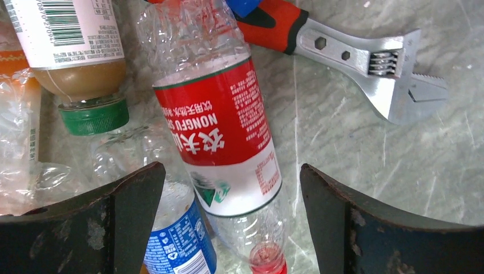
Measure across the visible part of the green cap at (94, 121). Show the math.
Physical span ≈ 1.8 cm
Endpoints: (93, 106), (96, 133)
Apparent span = √((96 - 93)² + (133 - 106)²) = 27 px
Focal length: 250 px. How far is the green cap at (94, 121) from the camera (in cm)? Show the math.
Depth = focal length · physical span / apparent span = 250 · 1.8 / 27 = 16.7 cm
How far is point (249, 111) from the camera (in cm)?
13.9
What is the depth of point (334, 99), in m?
0.195
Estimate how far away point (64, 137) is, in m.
0.205
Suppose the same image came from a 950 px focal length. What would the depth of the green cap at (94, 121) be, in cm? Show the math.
Depth = focal length · physical span / apparent span = 950 · 1.8 / 27 = 63.3 cm
